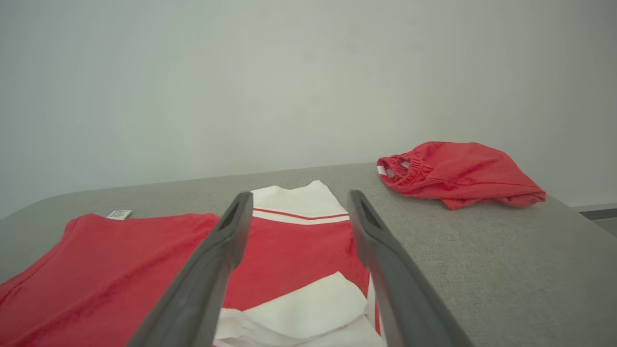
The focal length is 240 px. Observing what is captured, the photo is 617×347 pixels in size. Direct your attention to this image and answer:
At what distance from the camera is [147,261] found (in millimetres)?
265

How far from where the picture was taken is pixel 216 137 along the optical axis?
2.093ft

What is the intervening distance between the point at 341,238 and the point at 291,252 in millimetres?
57

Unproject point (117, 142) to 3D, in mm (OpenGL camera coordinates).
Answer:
(-530, 135, -647)

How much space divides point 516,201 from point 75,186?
3.504ft

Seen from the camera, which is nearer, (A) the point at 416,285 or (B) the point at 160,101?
(A) the point at 416,285

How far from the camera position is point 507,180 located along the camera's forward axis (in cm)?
30.0

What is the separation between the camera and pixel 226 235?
0.083m

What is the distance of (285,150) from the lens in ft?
2.139

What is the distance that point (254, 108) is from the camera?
603mm

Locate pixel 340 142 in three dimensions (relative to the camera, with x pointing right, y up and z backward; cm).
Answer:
(8.4, 13.2, -63.9)

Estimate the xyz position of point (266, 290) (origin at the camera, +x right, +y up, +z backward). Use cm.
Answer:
(-3.9, -9.3, -22.2)

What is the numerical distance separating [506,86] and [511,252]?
1.755 ft

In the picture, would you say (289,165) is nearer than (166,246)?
No

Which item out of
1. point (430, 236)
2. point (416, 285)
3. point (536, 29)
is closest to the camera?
point (416, 285)

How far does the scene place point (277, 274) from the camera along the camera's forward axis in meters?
0.236

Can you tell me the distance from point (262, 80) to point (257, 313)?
53.4 cm

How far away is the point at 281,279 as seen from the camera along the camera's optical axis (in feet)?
0.757

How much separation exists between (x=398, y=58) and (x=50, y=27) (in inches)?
32.85

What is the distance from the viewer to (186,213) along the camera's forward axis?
0.356 m

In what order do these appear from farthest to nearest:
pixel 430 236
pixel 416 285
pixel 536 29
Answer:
1. pixel 536 29
2. pixel 430 236
3. pixel 416 285

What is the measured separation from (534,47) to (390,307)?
2.563 feet

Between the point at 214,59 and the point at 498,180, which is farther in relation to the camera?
the point at 214,59
